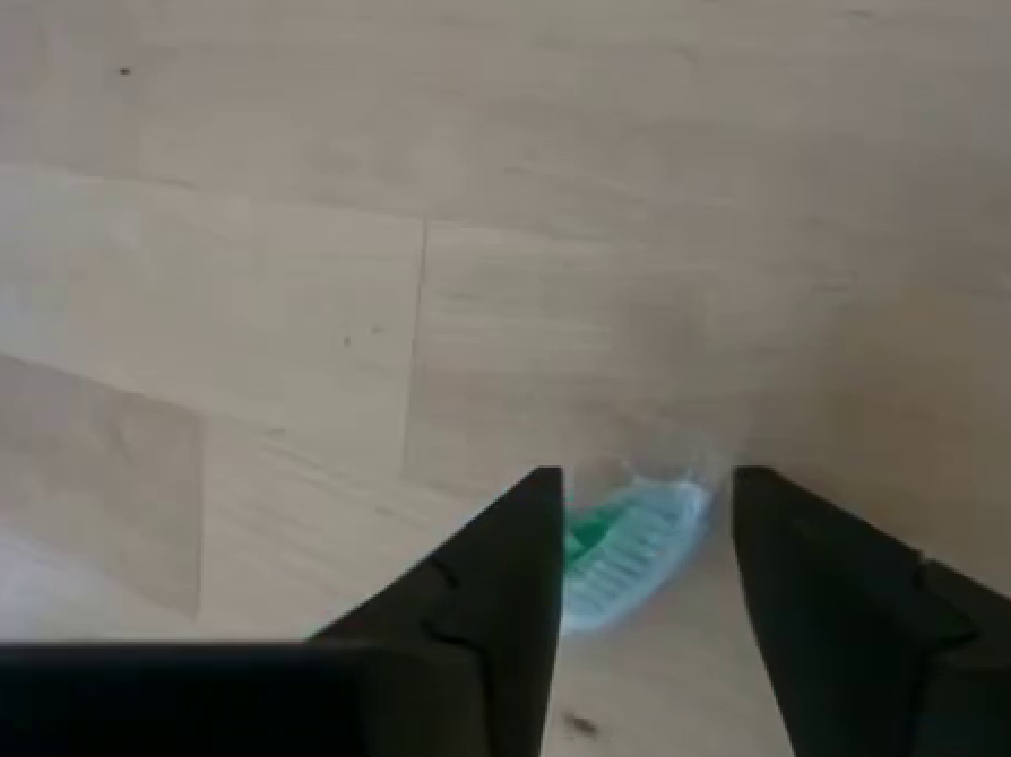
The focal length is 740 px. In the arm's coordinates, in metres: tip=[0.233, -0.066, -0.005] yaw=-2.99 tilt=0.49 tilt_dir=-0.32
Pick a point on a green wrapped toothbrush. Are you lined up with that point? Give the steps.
Green wrapped toothbrush: pixel (627, 543)
Where the gripper would land: (648, 493)
Error right in the picture ≈ -0.002 m
Error up in the picture ≈ -0.008 m
Picture right, in the arm's axes = (cos(yaw), sin(yaw)) = (cos(-2.99), sin(-2.99)) = (-0.989, -0.151)
Picture up, in the arm's axes = (-sin(yaw), cos(yaw)) = (0.151, -0.989)
Move = error right × picture right + error up × picture up = -0.002 × (-0.989, -0.151) + (-0.008) × (0.151, -0.989) = (0.001, 0.008) m
Goal = tip + move = (0.233, -0.066) + (0.001, 0.008) = (0.234, -0.058) m
Distance to move = √(0.001² + 0.008²) = 0.008 m
Lined up (within 0.02 m)? 0.008 < 0.02, so yes
